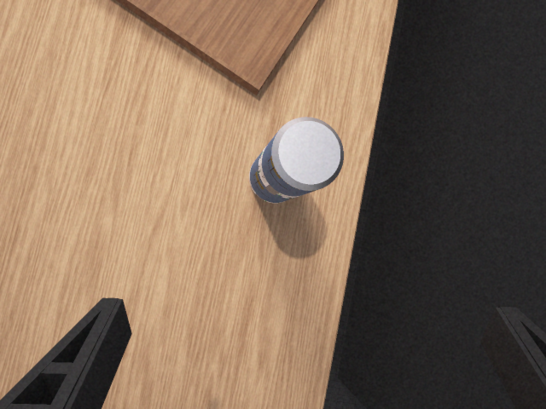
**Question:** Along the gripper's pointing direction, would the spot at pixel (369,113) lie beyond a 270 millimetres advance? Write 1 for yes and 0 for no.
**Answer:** 1

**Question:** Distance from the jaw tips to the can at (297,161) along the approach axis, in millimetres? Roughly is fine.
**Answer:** 162 millimetres

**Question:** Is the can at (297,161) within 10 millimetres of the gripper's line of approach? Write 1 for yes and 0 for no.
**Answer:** 0

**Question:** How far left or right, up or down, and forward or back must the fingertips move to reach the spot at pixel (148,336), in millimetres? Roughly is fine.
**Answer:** left 132 millimetres, down 208 millimetres and forward 163 millimetres

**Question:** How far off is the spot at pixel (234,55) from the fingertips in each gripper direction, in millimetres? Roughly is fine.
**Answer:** left 57 millimetres, up 14 millimetres and forward 337 millimetres

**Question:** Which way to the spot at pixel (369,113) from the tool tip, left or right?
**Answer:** right

